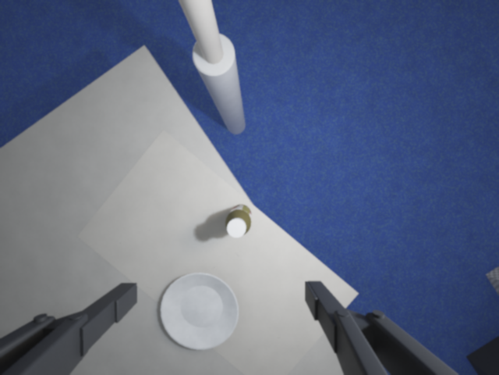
Input: Along the approach direction, how far must the gripper still advance to reach the bottle? (in mm) Answer in JSON.
Output: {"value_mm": 245}
Input: which direction should the robot hand go, and how much, to face the spot at (190, 14) straight on
(in mm) Answer in JSON. Positive means left and up.
Output: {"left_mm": 66, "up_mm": 303}
Input: Give me the fingertip distance to the spot at (197, 136). (in mm) Answer in JSON.
Output: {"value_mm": 439}
Input: distance from camera to the spot at (190, 14)? (in mm) Answer in JSON.
Output: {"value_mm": 341}
